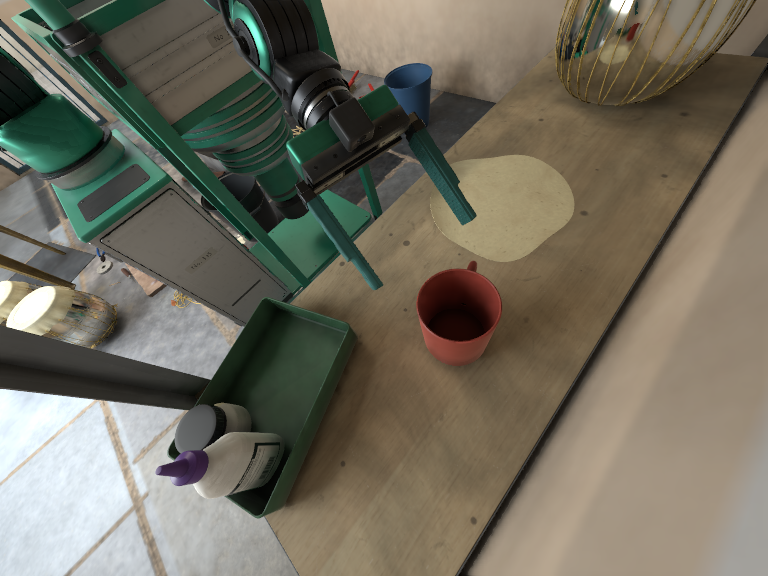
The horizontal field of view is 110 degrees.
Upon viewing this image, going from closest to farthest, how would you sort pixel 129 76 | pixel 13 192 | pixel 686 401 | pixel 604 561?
1. pixel 604 561
2. pixel 686 401
3. pixel 129 76
4. pixel 13 192

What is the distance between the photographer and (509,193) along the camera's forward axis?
0.547 meters

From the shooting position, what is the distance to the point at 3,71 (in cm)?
48.1

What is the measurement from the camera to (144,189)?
1.816 feet

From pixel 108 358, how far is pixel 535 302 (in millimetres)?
595

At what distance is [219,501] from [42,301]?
1196 millimetres

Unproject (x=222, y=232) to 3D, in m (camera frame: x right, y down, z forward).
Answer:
(-0.426, -0.146, 0.713)

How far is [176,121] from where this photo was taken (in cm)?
50.8

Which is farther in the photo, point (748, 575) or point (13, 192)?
point (13, 192)

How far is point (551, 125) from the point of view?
62.1cm

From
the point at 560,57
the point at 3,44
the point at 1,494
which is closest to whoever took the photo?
the point at 560,57

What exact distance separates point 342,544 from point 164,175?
2.371ft

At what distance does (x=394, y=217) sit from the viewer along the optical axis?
0.578 meters

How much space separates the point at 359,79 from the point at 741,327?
2792 millimetres

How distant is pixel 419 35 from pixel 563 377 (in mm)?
2255

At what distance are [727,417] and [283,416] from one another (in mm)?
452

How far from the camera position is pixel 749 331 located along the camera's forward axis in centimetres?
15.5

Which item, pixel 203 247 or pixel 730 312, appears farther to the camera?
pixel 203 247

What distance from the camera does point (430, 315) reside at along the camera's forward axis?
1.412 ft

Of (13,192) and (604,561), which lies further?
(13,192)

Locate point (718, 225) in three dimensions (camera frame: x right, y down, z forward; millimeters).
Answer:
(361, -67, 291)

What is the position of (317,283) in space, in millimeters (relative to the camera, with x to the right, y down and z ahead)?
(-131, -9, 533)

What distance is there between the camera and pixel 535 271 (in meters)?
0.455
